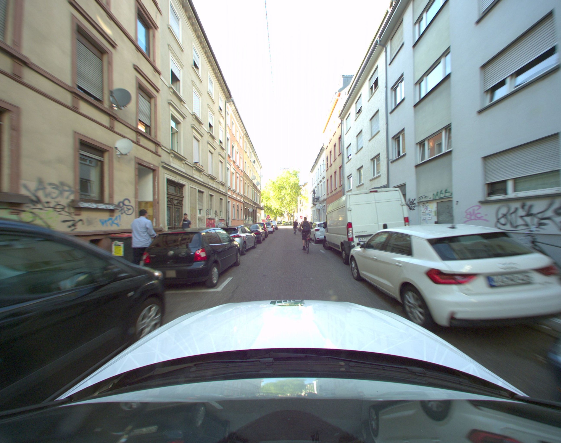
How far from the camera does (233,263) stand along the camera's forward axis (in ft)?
25.4

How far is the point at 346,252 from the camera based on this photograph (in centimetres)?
720

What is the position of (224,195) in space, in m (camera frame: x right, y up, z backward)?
(-5.93, 2.44, -20.80)

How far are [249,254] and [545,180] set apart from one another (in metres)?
9.78

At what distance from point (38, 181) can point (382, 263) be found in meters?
8.14

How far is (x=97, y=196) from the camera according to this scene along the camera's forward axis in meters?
7.24

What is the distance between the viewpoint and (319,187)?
36107 millimetres

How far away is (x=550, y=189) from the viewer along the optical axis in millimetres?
4752

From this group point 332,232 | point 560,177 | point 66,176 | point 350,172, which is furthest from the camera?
point 350,172

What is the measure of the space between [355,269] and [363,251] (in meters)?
0.91

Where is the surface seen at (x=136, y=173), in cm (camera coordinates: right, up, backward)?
(-600, 187, -851)

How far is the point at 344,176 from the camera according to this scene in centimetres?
2048

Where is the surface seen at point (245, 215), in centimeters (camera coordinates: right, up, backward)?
(-599, 81, -3271)

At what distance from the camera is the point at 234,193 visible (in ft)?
81.6

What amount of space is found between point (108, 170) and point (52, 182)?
186 cm

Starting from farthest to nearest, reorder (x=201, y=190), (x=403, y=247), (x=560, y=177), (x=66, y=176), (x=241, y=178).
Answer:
(x=241, y=178), (x=201, y=190), (x=66, y=176), (x=560, y=177), (x=403, y=247)

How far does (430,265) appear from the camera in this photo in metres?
2.79

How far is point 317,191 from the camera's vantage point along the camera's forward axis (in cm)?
3818

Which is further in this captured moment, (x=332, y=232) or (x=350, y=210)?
(x=332, y=232)

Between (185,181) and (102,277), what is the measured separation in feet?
38.3

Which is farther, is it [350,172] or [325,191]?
[325,191]

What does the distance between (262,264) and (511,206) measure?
7.29 meters

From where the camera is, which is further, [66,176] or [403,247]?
[66,176]
